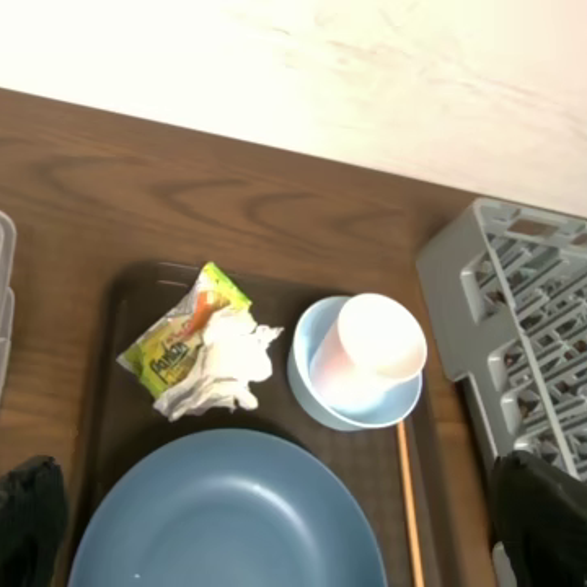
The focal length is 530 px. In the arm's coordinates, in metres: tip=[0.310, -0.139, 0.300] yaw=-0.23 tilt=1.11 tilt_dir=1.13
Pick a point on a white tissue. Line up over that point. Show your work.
White tissue: at (233, 364)
Where the gripper would land: below the picture
Gap right in the picture ≈ 0.076 m
Gap up in the picture ≈ 0.170 m
Picture right, in the arm's axes = (cos(yaw), sin(yaw)) = (cos(-0.23), sin(-0.23)) = (0.974, -0.228)
Picture up, in the arm's axes = (-sin(yaw), cos(yaw)) = (0.228, 0.974)
Move = gap right · picture right + gap up · picture up = 0.076 · (0.974, -0.228) + 0.170 · (0.228, 0.974) = (0.113, 0.148) m
Goal = tip + move = (0.310, -0.139) + (0.113, 0.148) = (0.423, 0.009) m
Distance to move = √(0.113² + 0.148²) = 0.186 m
Lined up before moving (within 0.02 m)? 0.186 ≥ 0.02, so no
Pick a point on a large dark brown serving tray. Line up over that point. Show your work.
Large dark brown serving tray: at (126, 431)
Where the gripper would land: below the picture
Gap right in the picture ≈ 0.006 m
Gap up in the picture ≈ 0.112 m
Picture right, in the arm's axes = (cos(yaw), sin(yaw)) = (cos(-0.23), sin(-0.23)) = (0.974, -0.228)
Picture up, in the arm's axes = (-sin(yaw), cos(yaw)) = (0.228, 0.974)
Move = gap right · picture right + gap up · picture up = 0.006 · (0.974, -0.228) + 0.112 · (0.228, 0.974) = (0.031, 0.108) m
Goal = tip + move = (0.310, -0.139) + (0.031, 0.108) = (0.341, -0.031) m
Distance to move = √(0.031² + 0.108²) = 0.112 m
Lined up before moving (within 0.02 m)? 0.112 ≥ 0.02, so no
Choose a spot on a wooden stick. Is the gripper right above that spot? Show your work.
Wooden stick: at (405, 449)
Where the gripper would land: below the picture
Gap right in the picture ≈ 0.241 m
Gap up in the picture ≈ 0.127 m
Picture right, in the arm's axes = (cos(yaw), sin(yaw)) = (cos(-0.23), sin(-0.23)) = (0.974, -0.228)
Picture up, in the arm's axes = (-sin(yaw), cos(yaw)) = (0.228, 0.974)
Move = gap right · picture right + gap up · picture up = 0.241 · (0.974, -0.228) + 0.127 · (0.228, 0.974) = (0.264, 0.069) m
Goal = tip + move = (0.310, -0.139) + (0.264, 0.069) = (0.574, -0.070) m
Distance to move = √(0.264² + 0.069²) = 0.273 m
Lined up (within 0.02 m)? 0.273 ≥ 0.02, so no
